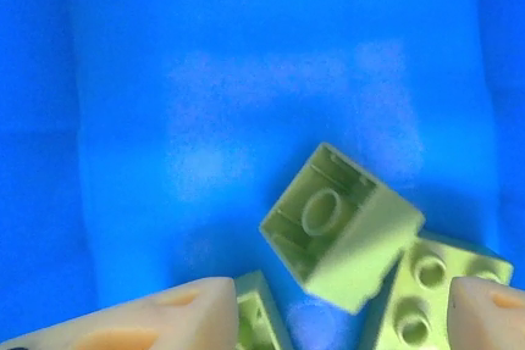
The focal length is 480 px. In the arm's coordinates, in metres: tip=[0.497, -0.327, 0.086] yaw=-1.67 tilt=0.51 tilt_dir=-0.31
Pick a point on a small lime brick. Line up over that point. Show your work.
Small lime brick: pixel (336, 227)
Where the gripper would land: (331, 274)
Offset right in the image ≈ 0.002 m
Offset up in the image ≈ 0.010 m
Image right, in the arm's axes = (cos(yaw), sin(yaw)) = (cos(-1.67), sin(-1.67)) = (-0.099, -0.995)
Image up, in the arm's axes = (-sin(yaw), cos(yaw)) = (0.995, -0.099)
Move = offset right × image right + offset up × image up = 0.002 × (-0.099, -0.995) + 0.010 × (0.995, -0.099) = (0.010, -0.003) m
Goal = tip + move = (0.497, -0.327) + (0.010, -0.003) = (0.507, -0.330) m
Distance to move = √(0.010² + (-0.003)²) = 0.010 m
Lined up before moving (within 0.02 m)? 0.010 < 0.02, so yes
